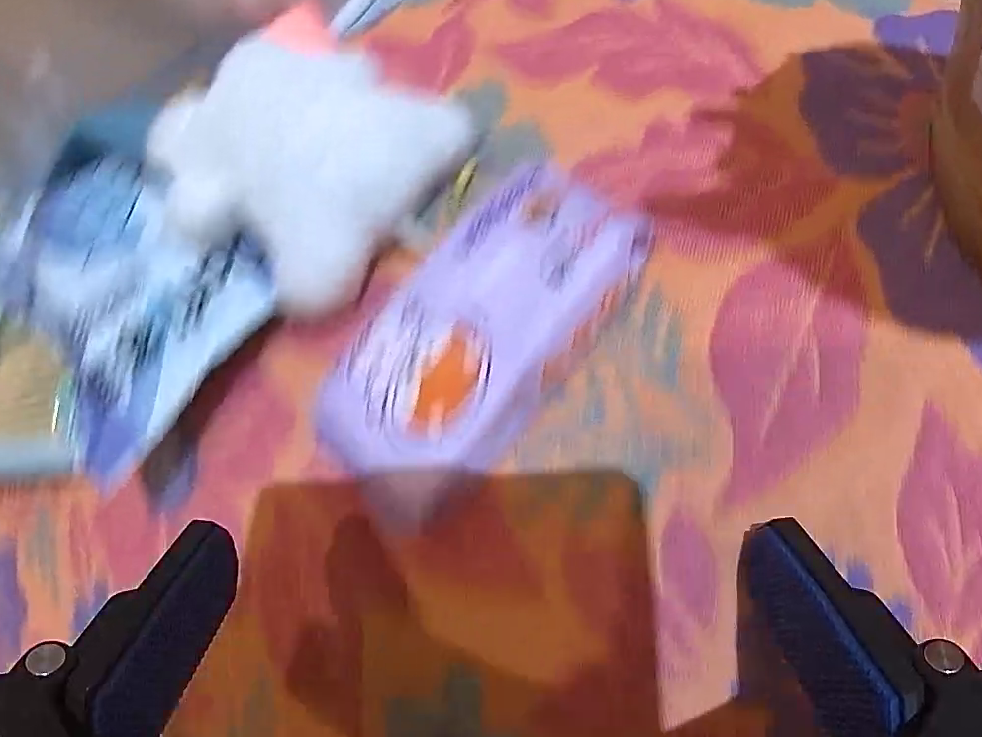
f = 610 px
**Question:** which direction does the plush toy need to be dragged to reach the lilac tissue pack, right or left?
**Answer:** right

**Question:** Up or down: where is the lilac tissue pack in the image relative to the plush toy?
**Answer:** down

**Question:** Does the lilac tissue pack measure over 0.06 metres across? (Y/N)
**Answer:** N.

